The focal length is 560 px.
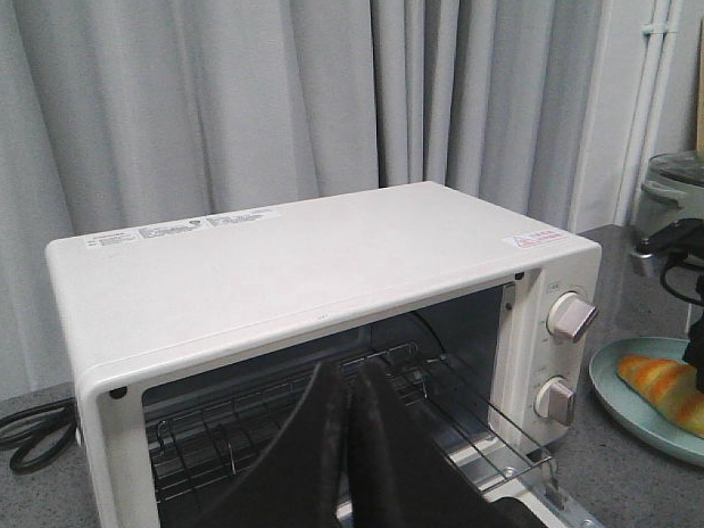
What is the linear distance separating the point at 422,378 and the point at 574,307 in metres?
0.167

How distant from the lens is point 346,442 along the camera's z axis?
0.097 meters

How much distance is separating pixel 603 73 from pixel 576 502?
70.7 centimetres

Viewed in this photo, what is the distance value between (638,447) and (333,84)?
493 millimetres

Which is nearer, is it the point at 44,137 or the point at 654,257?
the point at 654,257

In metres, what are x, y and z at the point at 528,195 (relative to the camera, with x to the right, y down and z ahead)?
(0.284, -0.111, 0.903)

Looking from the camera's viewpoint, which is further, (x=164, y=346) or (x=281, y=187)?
(x=281, y=187)

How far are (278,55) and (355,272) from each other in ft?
1.125

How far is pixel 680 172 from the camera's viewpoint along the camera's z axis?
0.875 m

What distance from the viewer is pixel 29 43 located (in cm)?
49.9

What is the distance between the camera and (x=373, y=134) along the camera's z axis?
2.351ft

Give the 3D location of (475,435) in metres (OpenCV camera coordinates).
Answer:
(0.099, 0.137, 0.457)

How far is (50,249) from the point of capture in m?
0.401

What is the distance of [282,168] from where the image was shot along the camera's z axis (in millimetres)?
655

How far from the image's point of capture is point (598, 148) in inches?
37.28

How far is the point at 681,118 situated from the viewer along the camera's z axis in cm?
102.4

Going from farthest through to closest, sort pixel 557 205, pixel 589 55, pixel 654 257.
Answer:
pixel 557 205 > pixel 589 55 > pixel 654 257

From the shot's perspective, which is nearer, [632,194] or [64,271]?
[64,271]

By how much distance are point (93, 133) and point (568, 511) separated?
53.3 cm

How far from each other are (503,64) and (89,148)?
1.798 feet

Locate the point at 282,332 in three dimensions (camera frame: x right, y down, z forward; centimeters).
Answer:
(-3.6, 3.6, 29.5)

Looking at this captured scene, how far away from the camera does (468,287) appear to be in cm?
35.5

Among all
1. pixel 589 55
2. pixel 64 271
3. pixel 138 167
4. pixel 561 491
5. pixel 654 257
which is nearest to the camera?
pixel 64 271
